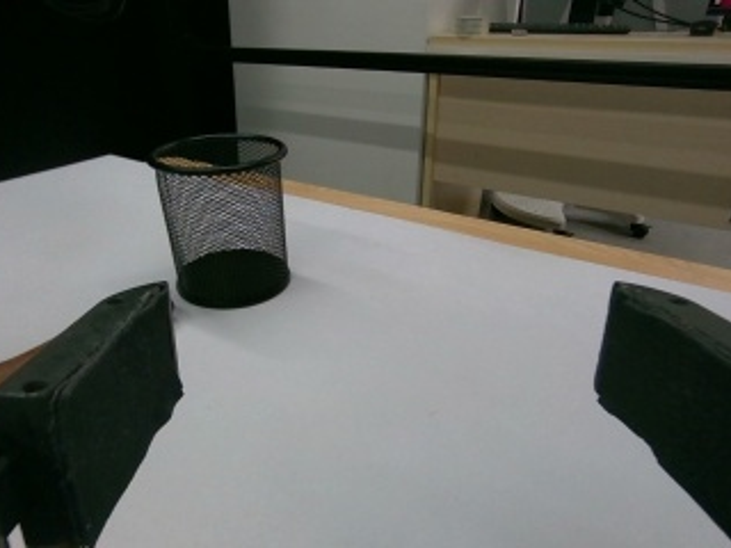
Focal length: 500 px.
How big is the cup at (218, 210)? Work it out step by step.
Actual span ≈ 12.5 cm
Edge pixels: (217, 135), (221, 306)
Span in pixels = √((221 − 217)² + (306 − 135)²) = 171 px
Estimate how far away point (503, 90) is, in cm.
136.4
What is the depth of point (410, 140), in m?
1.544
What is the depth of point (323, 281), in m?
0.369
